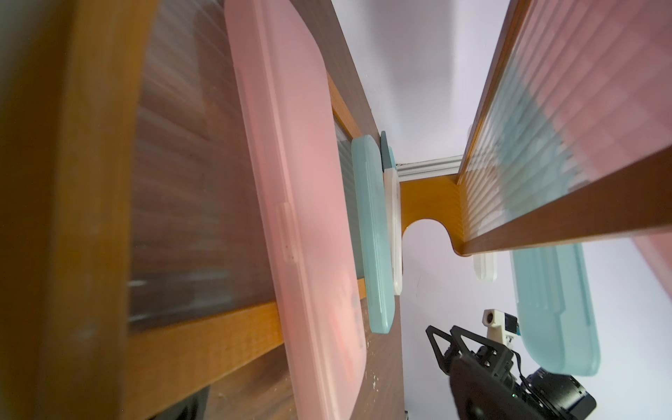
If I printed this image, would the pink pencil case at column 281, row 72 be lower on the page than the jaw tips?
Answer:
no
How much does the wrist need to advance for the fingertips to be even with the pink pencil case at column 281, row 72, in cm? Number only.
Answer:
7.2
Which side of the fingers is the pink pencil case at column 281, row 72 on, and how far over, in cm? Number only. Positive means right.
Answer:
-2.7
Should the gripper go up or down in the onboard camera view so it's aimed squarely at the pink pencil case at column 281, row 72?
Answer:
up
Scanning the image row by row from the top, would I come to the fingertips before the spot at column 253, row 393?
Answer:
yes
